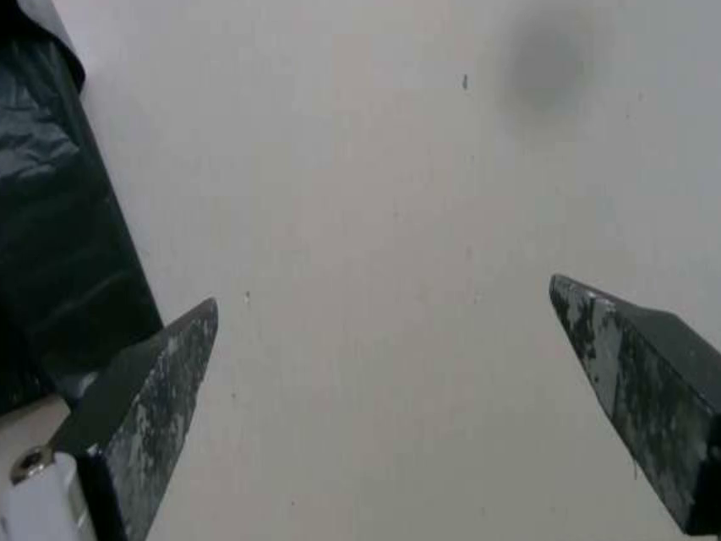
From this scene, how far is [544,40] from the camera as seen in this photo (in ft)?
1.414

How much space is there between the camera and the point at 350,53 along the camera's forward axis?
406 millimetres

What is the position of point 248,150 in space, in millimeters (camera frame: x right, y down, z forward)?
(-112, -90, 405)

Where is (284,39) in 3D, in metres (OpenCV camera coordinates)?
(-0.075, -0.169, 0.395)

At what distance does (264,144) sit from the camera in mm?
406

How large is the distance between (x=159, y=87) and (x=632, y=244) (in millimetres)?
530

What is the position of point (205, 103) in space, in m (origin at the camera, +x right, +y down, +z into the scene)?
(-0.151, -0.122, 0.393)

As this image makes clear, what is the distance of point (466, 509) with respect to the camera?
1.643 feet

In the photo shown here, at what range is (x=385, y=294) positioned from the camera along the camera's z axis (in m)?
0.448

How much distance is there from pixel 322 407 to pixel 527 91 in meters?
0.339

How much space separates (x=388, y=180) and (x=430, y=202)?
1.95 inches

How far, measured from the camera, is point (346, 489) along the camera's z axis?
1.558 ft

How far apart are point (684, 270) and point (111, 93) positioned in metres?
0.649

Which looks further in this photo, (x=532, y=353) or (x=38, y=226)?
(x=532, y=353)

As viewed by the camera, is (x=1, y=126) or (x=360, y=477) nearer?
(x=1, y=126)

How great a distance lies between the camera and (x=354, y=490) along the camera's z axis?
0.476m

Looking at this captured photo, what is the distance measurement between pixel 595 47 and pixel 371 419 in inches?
15.42

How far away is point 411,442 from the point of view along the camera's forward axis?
18.81 inches

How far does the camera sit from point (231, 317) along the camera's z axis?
42.7 centimetres

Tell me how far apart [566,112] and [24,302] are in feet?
1.762

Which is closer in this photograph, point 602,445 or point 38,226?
point 38,226
